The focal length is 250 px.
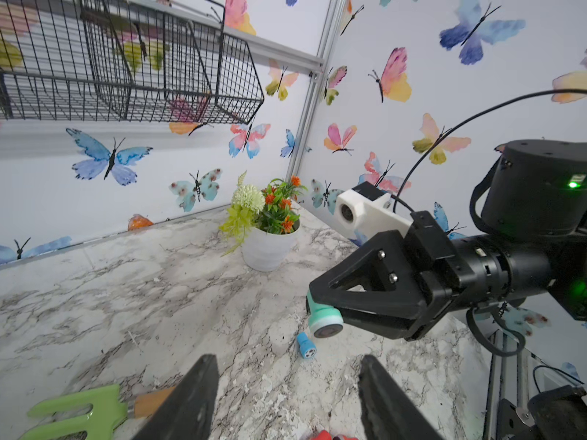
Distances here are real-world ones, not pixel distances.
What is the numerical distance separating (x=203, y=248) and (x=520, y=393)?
0.70 metres

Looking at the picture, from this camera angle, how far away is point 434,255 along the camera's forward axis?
0.16 m

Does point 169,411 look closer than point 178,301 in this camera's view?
Yes

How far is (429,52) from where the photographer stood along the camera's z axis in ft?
1.94

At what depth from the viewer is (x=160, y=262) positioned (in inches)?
19.42

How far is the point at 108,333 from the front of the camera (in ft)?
1.19

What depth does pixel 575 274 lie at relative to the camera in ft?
0.57

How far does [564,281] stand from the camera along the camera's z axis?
179 millimetres

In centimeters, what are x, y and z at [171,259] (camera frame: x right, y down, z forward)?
(-25.6, 7.9, 50.9)

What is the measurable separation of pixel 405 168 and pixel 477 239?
0.55m

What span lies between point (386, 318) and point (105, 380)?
377mm

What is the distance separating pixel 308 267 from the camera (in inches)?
24.17

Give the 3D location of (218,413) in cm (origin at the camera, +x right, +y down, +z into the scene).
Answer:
(-10.3, 24.6, 32.7)

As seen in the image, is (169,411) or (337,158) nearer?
(169,411)

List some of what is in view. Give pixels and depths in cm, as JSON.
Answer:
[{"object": "green hand rake", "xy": [104, 413], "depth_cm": 28.8}, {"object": "teal stamp", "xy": [324, 317], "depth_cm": 16.3}, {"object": "small blue stamp", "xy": [305, 345], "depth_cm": 42.6}]

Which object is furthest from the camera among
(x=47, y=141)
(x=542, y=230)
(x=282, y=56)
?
(x=282, y=56)

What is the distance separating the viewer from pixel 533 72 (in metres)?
0.50

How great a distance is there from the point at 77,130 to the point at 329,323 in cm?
51.3
